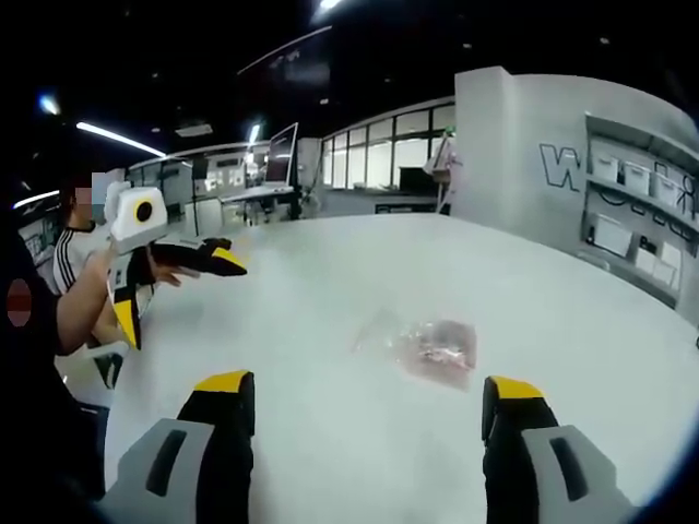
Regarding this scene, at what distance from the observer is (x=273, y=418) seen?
0.142 m

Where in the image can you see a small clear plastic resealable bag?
[428, 346]

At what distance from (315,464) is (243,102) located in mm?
4819

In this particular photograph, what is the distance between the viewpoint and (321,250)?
0.538 m

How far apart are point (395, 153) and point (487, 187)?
2311mm

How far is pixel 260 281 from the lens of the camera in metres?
0.369

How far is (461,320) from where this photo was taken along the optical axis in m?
0.280

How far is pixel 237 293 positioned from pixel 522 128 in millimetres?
2844

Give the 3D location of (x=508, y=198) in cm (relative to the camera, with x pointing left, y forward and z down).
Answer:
(-157.9, 206.8, -82.2)

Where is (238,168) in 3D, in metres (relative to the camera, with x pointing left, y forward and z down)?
(2.987, 4.527, -2.507)

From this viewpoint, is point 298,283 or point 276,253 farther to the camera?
point 276,253

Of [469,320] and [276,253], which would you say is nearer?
[469,320]

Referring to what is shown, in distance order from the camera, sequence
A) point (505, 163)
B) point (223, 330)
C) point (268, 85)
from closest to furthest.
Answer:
point (223, 330) → point (505, 163) → point (268, 85)

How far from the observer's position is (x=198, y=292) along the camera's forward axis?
315 millimetres

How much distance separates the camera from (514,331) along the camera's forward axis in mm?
251

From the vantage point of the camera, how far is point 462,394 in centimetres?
16.9

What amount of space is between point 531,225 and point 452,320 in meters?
2.470

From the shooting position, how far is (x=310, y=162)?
193.52 inches
